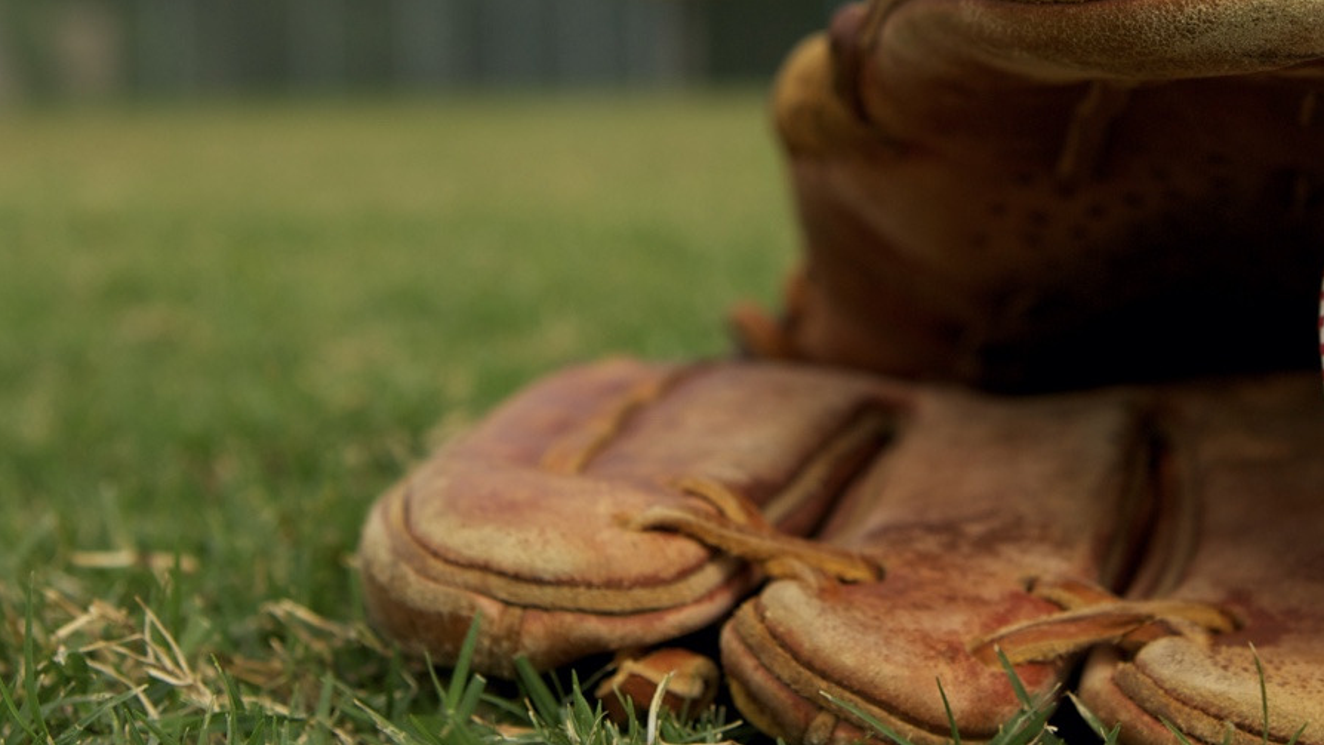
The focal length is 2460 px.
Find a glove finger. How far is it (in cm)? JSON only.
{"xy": [596, 495], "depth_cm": 31.1}
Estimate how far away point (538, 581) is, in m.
0.294
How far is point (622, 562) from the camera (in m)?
0.297
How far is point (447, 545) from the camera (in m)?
0.300
